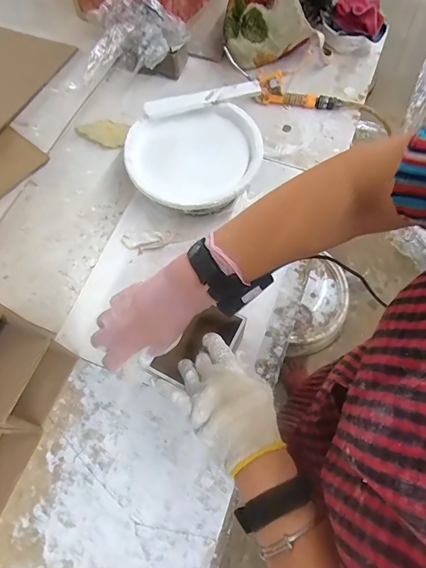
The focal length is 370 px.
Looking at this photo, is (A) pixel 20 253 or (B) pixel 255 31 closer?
(A) pixel 20 253

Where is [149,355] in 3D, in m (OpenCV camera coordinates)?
(-0.074, 0.084, 0.433)

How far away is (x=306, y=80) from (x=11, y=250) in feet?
2.340

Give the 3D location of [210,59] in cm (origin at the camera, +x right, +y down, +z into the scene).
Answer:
(-0.6, -50.5, 83.4)

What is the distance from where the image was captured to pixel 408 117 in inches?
61.91

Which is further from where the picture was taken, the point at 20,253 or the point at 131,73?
the point at 131,73

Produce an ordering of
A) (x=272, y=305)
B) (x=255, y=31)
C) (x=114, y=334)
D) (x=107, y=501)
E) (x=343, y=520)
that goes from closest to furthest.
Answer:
(x=343, y=520) → (x=114, y=334) → (x=107, y=501) → (x=272, y=305) → (x=255, y=31)

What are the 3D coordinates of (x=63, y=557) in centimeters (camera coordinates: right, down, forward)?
(-18.6, 34.2, 46.3)

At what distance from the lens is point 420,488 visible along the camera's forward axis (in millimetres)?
200

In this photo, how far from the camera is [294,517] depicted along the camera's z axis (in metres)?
0.314

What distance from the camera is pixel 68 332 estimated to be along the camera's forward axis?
573 millimetres

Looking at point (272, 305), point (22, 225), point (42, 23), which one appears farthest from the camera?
point (42, 23)

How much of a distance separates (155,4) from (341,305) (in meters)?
0.807

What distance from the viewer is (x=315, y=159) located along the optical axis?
27.49 inches

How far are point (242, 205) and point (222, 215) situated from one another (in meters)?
0.042

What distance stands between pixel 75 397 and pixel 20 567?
207 millimetres

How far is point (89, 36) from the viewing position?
2.768 feet

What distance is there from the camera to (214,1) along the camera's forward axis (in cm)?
89.5

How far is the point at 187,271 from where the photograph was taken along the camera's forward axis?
367 mm

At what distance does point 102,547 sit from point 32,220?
523 millimetres

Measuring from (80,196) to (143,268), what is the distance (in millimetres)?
204

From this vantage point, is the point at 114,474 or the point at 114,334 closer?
the point at 114,334

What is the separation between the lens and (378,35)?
780 mm
